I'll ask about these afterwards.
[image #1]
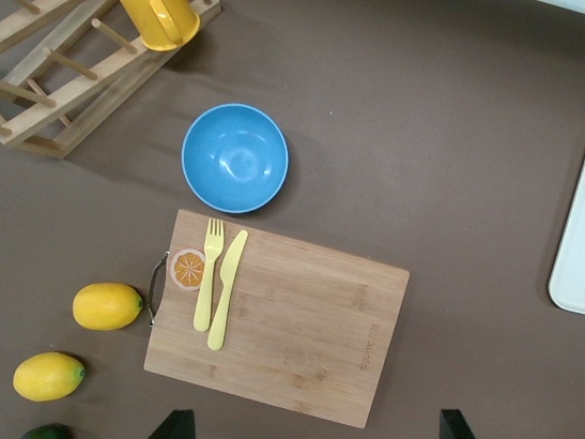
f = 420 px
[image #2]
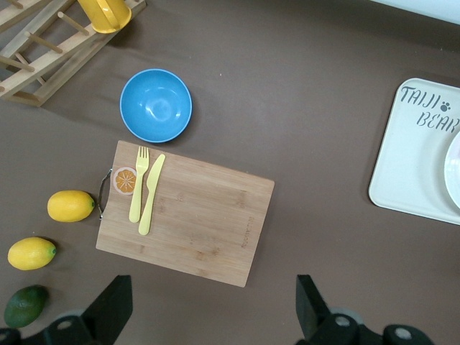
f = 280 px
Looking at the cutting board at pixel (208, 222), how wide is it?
Approximately 32.4 cm

